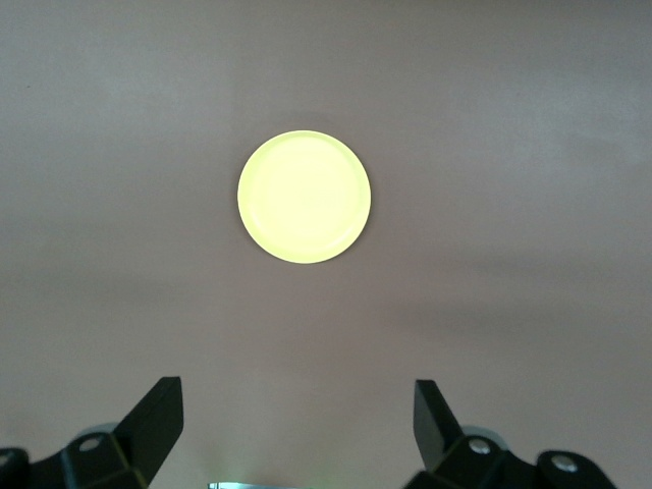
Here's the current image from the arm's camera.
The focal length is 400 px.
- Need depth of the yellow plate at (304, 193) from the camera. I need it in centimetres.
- 55.9 cm.
